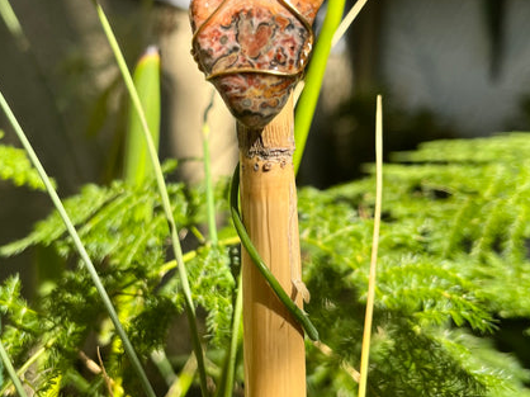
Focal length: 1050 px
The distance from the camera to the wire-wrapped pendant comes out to 21.3 cm.
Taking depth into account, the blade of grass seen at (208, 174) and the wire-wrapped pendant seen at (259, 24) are 8.4 cm apart.
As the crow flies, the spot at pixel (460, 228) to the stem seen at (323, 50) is 12.1 cm.
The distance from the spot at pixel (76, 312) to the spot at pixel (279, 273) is 7.8 cm.
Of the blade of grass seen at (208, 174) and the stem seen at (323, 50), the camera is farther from the blade of grass.
